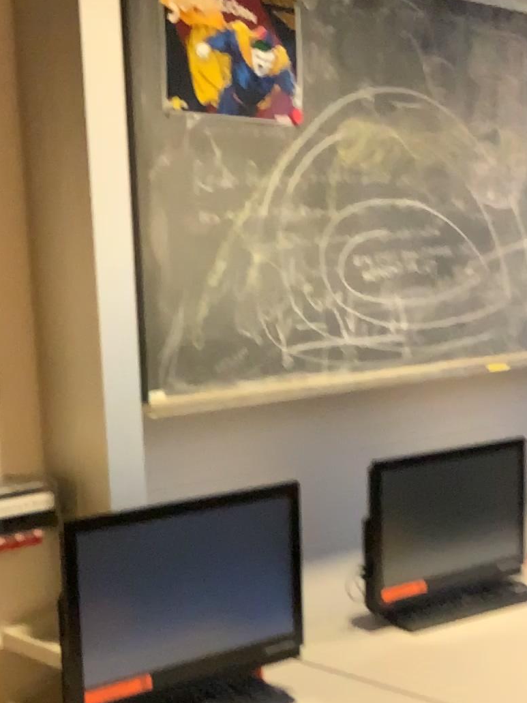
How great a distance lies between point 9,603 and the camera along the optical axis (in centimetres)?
246

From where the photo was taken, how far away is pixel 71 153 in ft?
7.63

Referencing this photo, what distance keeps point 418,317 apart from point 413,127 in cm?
51

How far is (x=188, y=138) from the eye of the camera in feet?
8.15

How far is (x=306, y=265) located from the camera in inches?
108

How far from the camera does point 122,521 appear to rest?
212cm

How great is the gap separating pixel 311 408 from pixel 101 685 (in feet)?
4.11

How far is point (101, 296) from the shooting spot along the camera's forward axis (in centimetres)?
232

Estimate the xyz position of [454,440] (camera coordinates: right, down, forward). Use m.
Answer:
(0.61, 0.29, 3.57)

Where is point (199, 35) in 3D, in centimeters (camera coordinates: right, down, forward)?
(-15, -70, 250)

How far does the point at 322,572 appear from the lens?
315 cm

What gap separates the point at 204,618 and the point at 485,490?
106cm

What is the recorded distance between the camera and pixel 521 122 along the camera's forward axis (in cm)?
341

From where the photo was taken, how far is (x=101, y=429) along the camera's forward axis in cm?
234

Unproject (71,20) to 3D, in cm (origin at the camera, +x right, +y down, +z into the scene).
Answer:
(-40, -68, 230)
